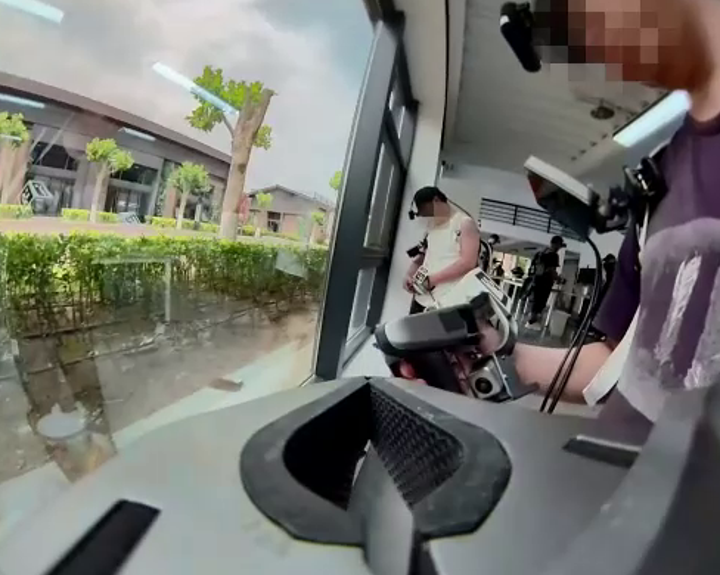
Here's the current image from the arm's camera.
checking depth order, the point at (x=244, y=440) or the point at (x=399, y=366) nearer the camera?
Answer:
the point at (x=244, y=440)
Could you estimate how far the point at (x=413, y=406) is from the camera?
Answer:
8.1 centimetres
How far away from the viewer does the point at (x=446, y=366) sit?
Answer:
19.6 centimetres
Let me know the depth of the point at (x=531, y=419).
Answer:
6.4 centimetres
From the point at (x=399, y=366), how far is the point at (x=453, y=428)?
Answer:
13.5 centimetres
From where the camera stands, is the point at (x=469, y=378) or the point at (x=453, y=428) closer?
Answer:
the point at (x=453, y=428)
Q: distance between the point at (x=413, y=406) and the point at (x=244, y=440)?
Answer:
6.2 centimetres
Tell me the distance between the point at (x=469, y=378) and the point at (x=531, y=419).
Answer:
15.0 centimetres
